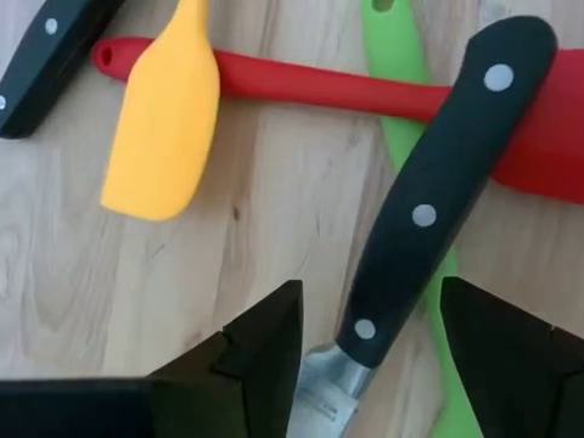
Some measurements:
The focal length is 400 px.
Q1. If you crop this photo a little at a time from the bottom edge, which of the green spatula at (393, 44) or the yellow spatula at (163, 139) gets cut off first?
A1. the yellow spatula

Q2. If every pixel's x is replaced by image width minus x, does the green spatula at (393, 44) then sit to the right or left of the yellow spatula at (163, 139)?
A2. left

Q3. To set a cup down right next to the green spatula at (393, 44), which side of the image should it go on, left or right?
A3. right

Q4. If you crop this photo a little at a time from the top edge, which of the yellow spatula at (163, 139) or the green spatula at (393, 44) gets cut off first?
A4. the green spatula

